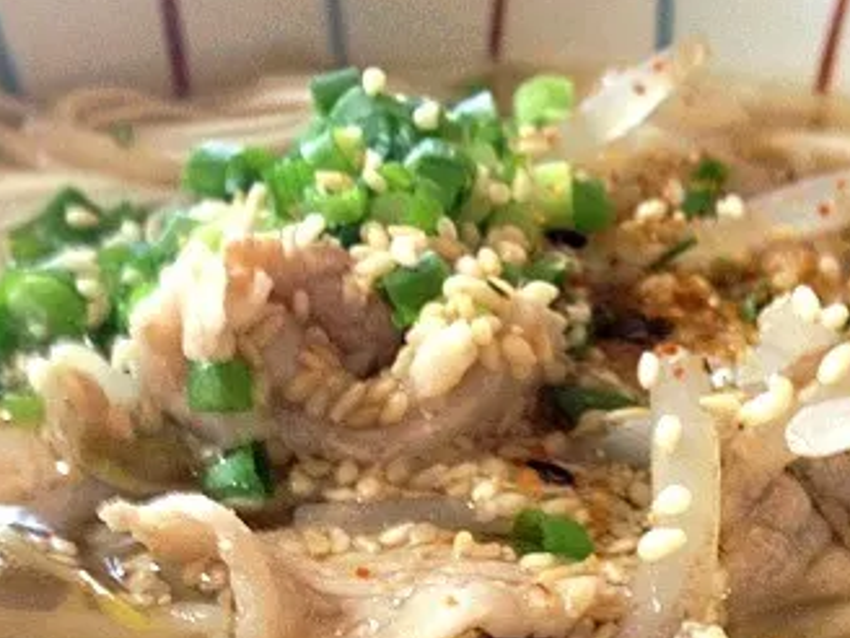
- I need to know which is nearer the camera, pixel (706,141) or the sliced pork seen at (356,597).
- the sliced pork seen at (356,597)
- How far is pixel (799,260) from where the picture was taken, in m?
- 0.278 meters
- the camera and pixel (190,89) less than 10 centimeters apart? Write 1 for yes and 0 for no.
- 0
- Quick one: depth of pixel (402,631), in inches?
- 8.8 inches
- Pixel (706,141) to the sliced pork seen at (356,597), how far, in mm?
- 101 millimeters
